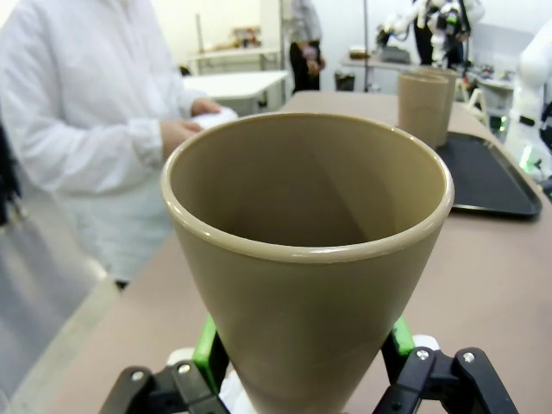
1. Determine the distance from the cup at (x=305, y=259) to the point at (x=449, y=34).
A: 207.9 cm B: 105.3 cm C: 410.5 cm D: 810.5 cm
B: 105.3 cm
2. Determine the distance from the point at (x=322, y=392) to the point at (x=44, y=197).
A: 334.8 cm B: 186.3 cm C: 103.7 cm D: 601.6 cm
A: 334.8 cm
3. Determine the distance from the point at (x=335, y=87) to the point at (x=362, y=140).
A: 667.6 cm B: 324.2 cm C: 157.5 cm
B: 324.2 cm
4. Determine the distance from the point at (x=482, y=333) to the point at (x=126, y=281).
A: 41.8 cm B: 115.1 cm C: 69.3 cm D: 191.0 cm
C: 69.3 cm
